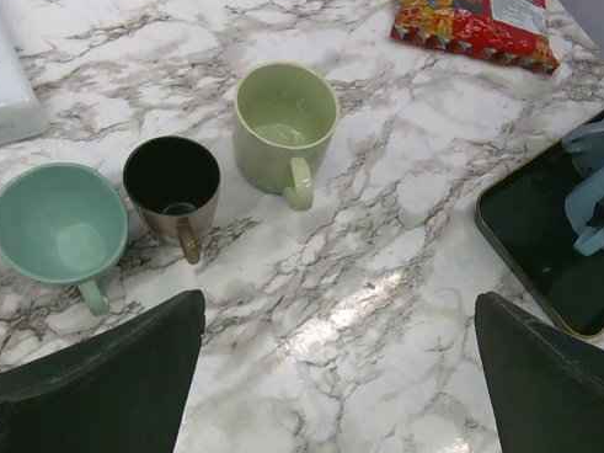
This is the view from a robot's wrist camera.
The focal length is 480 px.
Counting items across the picture from one side, which side, right or left, should you count from for the mug at (286, 104) to be counted after the teal handle at (91, 291)?

left

If a robot misplaced the teal handle at (91, 291) onto the mug at (286, 104)'s location, which direction in the image fixes it, right or left?

left

